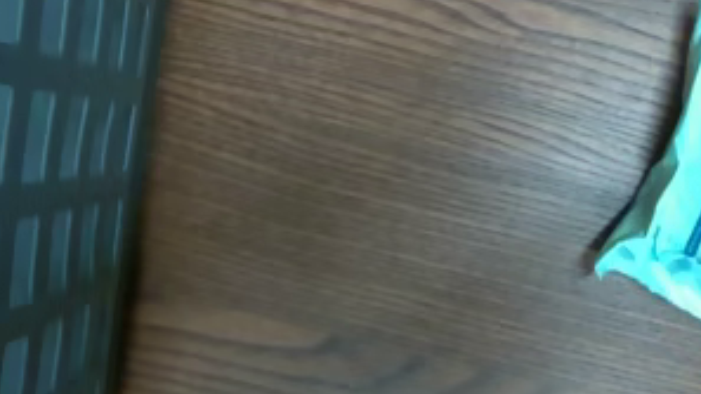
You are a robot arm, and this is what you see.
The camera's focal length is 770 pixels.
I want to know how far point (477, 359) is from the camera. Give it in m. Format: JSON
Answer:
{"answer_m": 0.338}
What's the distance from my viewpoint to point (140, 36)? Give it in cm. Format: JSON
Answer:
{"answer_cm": 31.9}
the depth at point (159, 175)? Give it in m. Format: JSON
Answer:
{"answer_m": 0.362}
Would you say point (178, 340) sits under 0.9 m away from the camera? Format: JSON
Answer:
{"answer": true}
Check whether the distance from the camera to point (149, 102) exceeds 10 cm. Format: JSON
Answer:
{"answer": true}
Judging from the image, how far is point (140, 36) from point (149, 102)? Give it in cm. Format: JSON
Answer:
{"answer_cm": 3.4}
